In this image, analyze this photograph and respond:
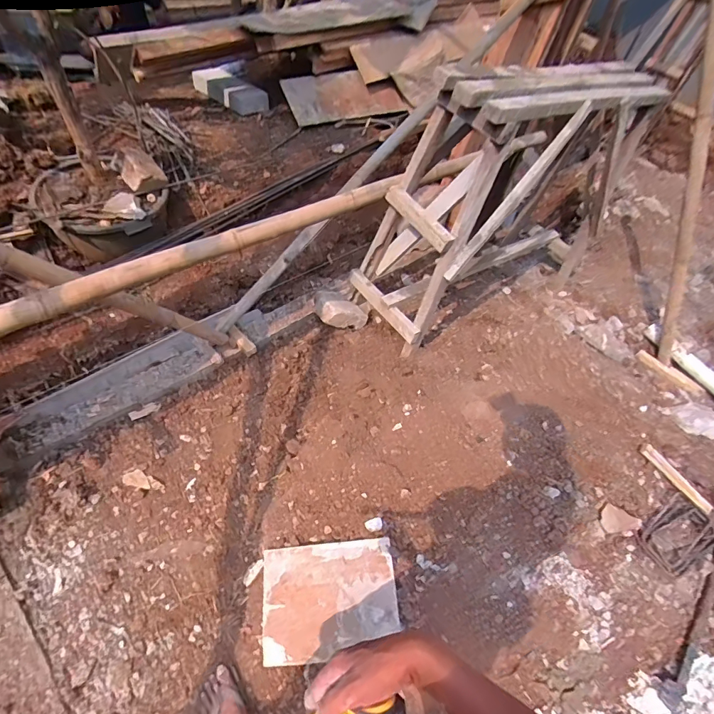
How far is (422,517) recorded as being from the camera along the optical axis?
1.245 m

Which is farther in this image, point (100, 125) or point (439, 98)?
point (100, 125)

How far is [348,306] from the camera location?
6.572 feet

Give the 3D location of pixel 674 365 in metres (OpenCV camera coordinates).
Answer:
(1.807, 0.047, 2.367)

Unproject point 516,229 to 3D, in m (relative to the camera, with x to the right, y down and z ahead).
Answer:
(1.029, -0.823, 2.681)

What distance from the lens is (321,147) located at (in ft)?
7.662

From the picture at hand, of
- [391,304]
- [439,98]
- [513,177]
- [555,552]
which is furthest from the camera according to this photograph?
[513,177]

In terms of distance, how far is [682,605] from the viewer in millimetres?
1119

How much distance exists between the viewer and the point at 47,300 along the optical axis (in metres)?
1.034

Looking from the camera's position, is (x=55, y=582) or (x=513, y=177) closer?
(x=55, y=582)

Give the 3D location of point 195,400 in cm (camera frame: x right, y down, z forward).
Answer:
(-68.0, 18.1, 174.8)

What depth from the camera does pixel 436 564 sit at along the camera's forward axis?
3.921 ft

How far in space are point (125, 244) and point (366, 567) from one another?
5.088 ft

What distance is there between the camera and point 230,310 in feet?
6.343

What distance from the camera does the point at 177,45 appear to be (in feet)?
6.626

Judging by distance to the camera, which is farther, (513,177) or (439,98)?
(513,177)

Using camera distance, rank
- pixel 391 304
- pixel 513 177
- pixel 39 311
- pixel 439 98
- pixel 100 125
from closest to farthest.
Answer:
pixel 39 311 < pixel 439 98 < pixel 391 304 < pixel 100 125 < pixel 513 177

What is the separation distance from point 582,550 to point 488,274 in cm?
169.8

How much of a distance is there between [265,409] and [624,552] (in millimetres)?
1321

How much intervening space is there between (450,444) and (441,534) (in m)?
0.274

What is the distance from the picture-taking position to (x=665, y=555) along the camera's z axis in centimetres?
118.1

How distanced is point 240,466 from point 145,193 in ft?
4.027

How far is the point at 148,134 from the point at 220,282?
790mm
